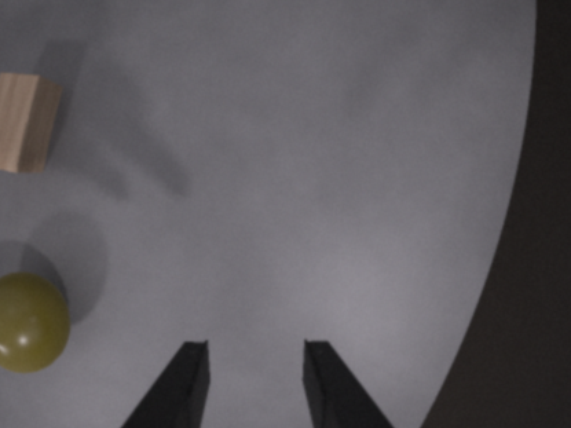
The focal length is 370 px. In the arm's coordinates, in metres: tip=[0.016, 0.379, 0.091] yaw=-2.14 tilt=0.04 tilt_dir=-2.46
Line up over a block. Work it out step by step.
Block: pixel (21, 123)
Going straight down, the gripper lands at: (247, 269)
Error right in the image ≈ -0.141 m
Error up in the image ≈ 0.104 m
Image right, in the arm's axes = (cos(yaw), sin(yaw)) = (cos(-2.14), sin(-2.14)) = (-0.539, -0.842)
Image up, in the arm's axes = (-sin(yaw), cos(yaw)) = (0.842, -0.539)
Move = error right * image right + error up * image up = -0.141 * (-0.539, -0.842) + 0.104 * (0.842, -0.539) = (0.164, 0.063) m
Goal = tip + move = (0.016, 0.379) + (0.164, 0.063) = (0.180, 0.442) m
Length of the move = sqrt(0.164^2 + 0.063^2) = 0.176 m
Lined up already (within 0.02 m)? 0.176 >= 0.02, so no
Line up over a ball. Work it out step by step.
Ball: pixel (22, 322)
Going straight down, the gripper lands at: (247, 269)
Error right in the image ≈ -0.136 m
Error up in the image ≈ -0.016 m
Image right, in the arm's axes = (cos(yaw), sin(yaw)) = (cos(-2.14), sin(-2.14)) = (-0.539, -0.842)
Image up, in the arm's axes = (-sin(yaw), cos(yaw)) = (0.842, -0.539)
Move = error right * image right + error up * image up = -0.136 * (-0.539, -0.842) + (-0.016) * (0.842, -0.539) = (0.060, 0.123) m
Goal = tip + move = (0.016, 0.379) + (0.060, 0.123) = (0.076, 0.502) m
Length of the move = sqrt(0.060^2 + 0.123^2) = 0.137 m
Lined up already (within 0.02 m)? 0.137 >= 0.02, so no
